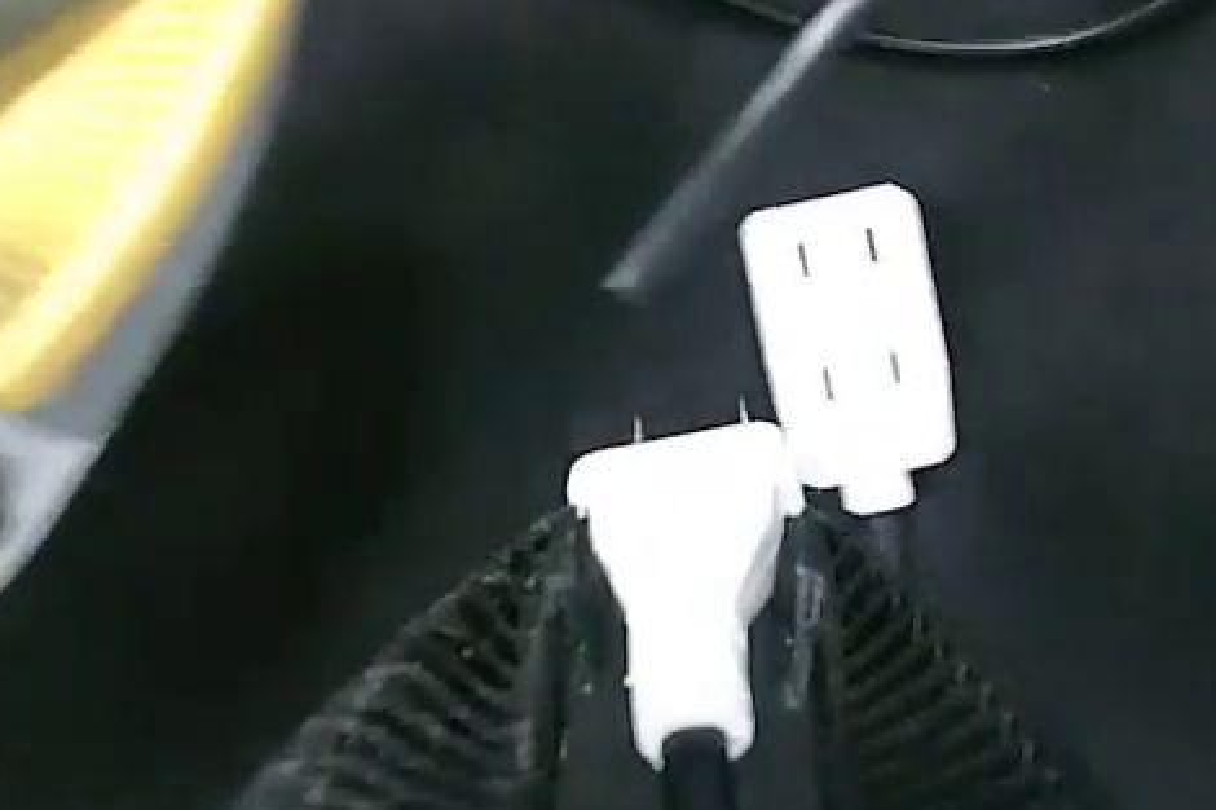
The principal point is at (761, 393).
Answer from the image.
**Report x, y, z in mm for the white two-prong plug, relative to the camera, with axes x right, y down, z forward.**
(-8, 19, 125)

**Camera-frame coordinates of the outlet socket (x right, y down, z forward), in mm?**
(15, -11, 204)

